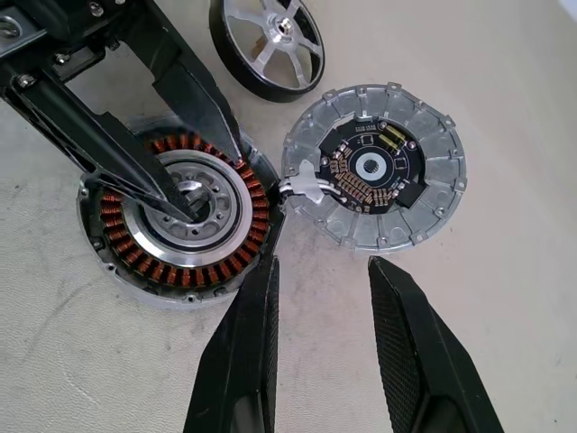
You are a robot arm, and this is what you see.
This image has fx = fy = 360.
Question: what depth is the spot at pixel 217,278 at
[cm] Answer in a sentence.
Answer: In camera coordinates, the spot at pixel 217,278 has a depth of 15.8 centimeters.

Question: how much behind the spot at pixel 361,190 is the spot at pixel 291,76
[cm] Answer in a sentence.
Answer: The extra depth of the spot at pixel 291,76 over the spot at pixel 361,190 is 6.6 centimeters.

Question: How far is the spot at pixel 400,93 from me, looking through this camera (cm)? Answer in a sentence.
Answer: The camera's distance to the spot at pixel 400,93 comes out to 18.5 centimeters.

